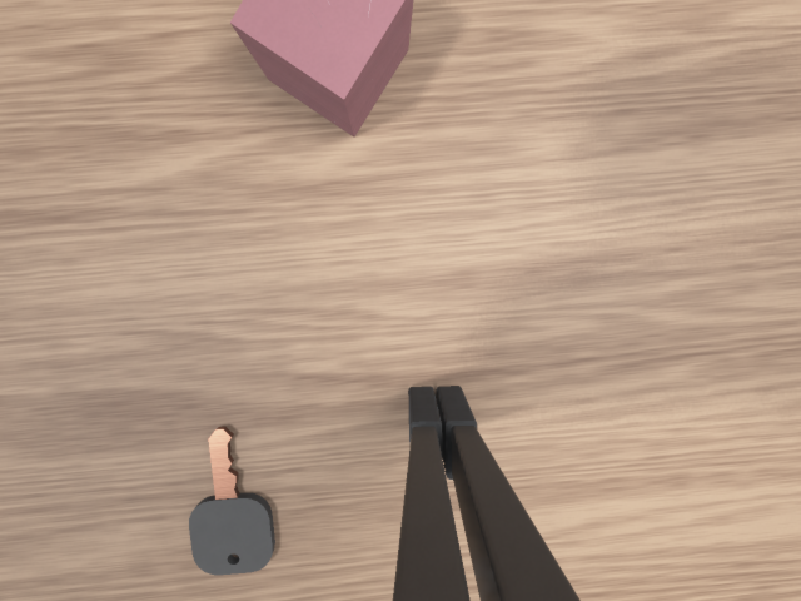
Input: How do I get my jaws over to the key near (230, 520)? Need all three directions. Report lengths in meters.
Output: To land the fingertips on the key near (230, 520), translate the gripper 0.067 m to the left, 0.036 m down and 0.005 m back.
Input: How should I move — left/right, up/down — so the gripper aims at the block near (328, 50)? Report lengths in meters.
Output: To aim the arm at the block near (328, 50), jog it 0.028 m to the left and 0.099 m up.
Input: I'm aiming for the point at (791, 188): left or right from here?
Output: The point at (791, 188) is positioned to the gripper's right.
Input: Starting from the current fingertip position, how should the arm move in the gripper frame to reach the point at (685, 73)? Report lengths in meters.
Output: The three-part move needed to put the fingertips on the point at (685, 73) is 0.078 m to the right, 0.107 m up and 0.006 m forward.
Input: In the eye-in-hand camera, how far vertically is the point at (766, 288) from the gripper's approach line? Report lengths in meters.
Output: To bring the jaws onto the point at (766, 288) vertically in the wrist view, the gripper should travel 0.040 m up.
